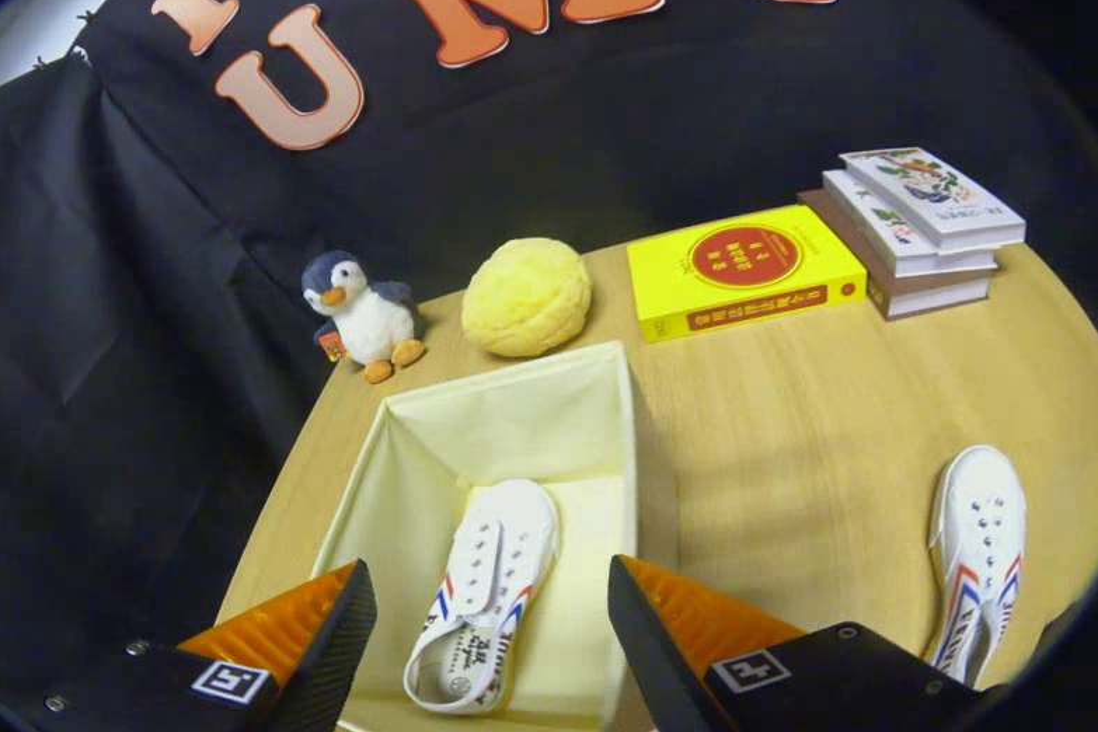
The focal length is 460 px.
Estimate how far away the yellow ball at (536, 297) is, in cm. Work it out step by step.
Physical span: about 14.9 cm
Endpoints: (463, 297), (591, 297)
Span in pixels = 591 - 463 = 128 px
Distance from the camera = focal length * physical span / span in pixels = 460 * 14.9 / 128 = 53.5 cm
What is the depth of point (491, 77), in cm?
56.5
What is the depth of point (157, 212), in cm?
81.5
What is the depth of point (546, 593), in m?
0.330
